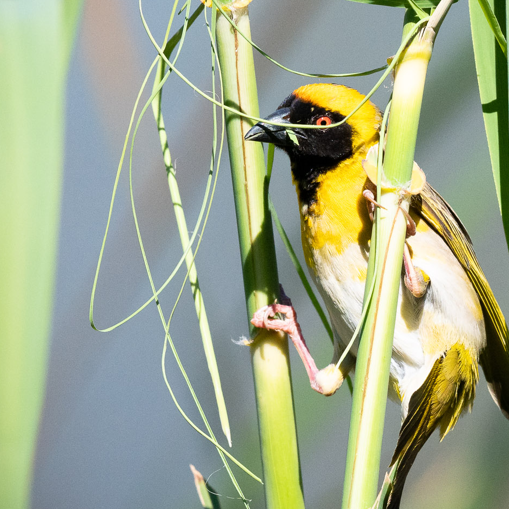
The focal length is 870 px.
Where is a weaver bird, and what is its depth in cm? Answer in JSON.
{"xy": [427, 288], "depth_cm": 21.2}
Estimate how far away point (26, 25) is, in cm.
15.0
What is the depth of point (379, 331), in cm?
14.7
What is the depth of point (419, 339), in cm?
21.7
